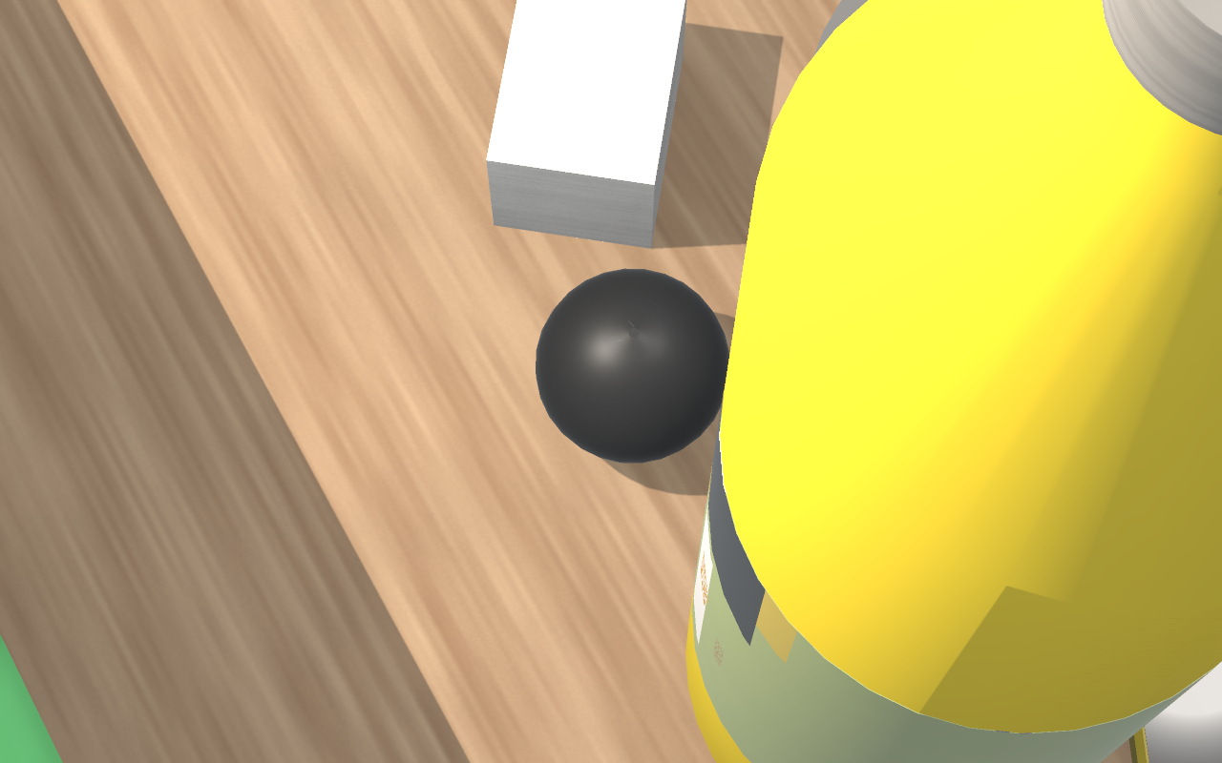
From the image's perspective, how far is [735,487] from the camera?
1.099 ft

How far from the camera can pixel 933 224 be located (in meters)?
0.25

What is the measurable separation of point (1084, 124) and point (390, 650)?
29.8 cm

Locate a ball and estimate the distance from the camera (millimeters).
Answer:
[632, 365], 475 millimeters

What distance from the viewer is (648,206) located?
50.4 centimetres

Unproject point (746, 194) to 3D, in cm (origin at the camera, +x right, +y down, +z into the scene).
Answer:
(3.1, -4.3, 53.2)

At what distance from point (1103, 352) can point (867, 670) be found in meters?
0.10

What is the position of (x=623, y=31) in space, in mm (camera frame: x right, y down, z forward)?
(3, -76, 505)

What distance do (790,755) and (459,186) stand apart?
0.575 feet

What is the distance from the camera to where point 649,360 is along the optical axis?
1.560 feet

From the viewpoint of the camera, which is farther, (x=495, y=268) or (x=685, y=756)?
(x=495, y=268)

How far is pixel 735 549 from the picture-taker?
35.2 cm

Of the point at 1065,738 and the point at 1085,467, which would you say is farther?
the point at 1065,738

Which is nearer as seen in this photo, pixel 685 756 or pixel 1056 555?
pixel 1056 555

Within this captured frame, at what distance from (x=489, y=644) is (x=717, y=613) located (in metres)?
0.11

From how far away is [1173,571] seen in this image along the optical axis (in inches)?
10.18

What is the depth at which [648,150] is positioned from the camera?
0.50 meters

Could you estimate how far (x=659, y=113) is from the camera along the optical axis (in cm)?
49.8
